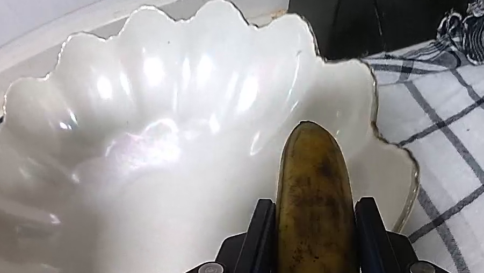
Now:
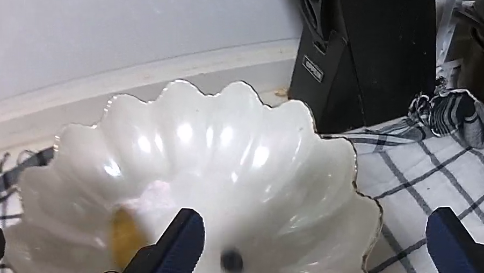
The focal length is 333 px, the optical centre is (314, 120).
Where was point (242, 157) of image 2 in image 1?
[225, 96]
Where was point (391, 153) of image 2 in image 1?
[419, 83]
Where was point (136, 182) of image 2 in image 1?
[97, 138]
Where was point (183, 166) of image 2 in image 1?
[153, 113]
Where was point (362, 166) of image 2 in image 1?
[384, 100]
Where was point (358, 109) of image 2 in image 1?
[374, 29]
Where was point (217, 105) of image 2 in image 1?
[192, 32]
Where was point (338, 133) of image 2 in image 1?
[350, 58]
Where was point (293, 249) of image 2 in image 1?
hidden
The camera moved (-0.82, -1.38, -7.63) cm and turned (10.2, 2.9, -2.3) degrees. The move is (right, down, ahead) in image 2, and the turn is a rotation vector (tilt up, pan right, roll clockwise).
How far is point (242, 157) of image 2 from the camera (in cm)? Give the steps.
Same point in image 1: (225, 96)
Lens distortion: small
With the camera's turn undone = (225, 96) rotated by (-10.2, -2.9, 2.3) degrees = (206, 152)
Shift in x = 206 − 242 = -36 px
Pixels from centre = 206 − 314 = -108 px
Depth = (focal length × move right − pixels from centre × move ahead) / shift = (333 × (-0.82) − (-108) × (-7.63)) / (-36) = (-273.06 − 824.04) / (-36) = -1097.1 / (-36) = 30.5 cm
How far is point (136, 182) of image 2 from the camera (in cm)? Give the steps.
Same point in image 1: (97, 138)
Lens distortion: too large to triangulate
Estimated depth ≈ 27.8 cm
